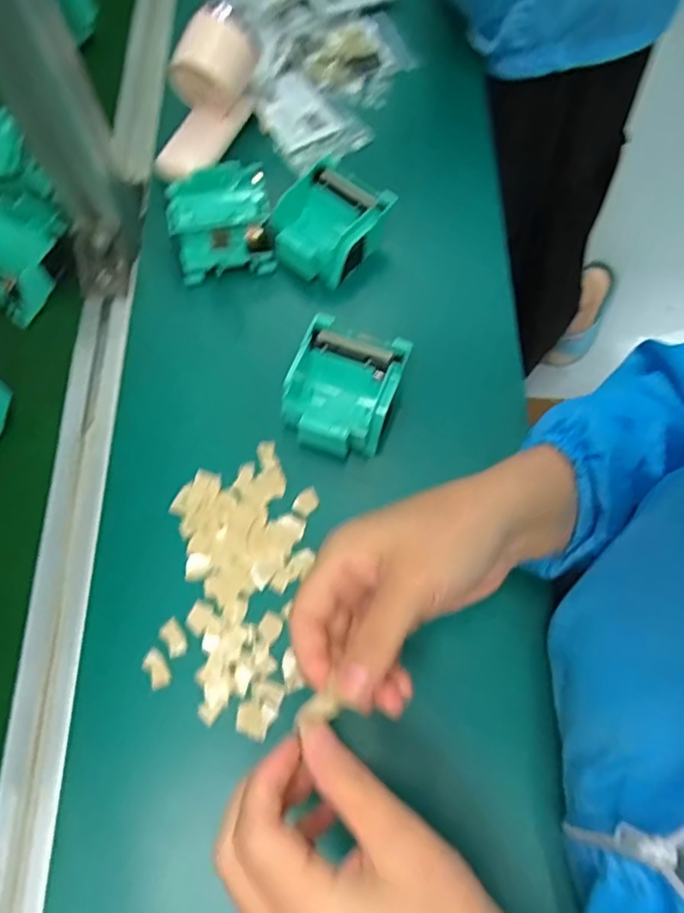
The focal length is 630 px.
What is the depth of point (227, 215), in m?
0.463
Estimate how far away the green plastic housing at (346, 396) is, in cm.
43.4
